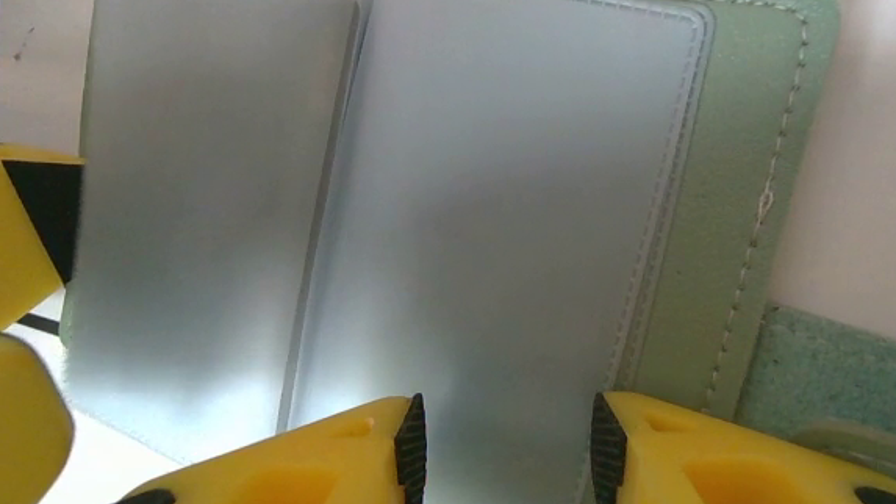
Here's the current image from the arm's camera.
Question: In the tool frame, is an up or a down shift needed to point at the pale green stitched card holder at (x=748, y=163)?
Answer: Up.

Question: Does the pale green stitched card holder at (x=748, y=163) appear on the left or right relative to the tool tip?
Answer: Right.

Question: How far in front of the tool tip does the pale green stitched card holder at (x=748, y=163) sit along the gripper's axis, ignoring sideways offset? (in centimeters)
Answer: 0.8 cm.

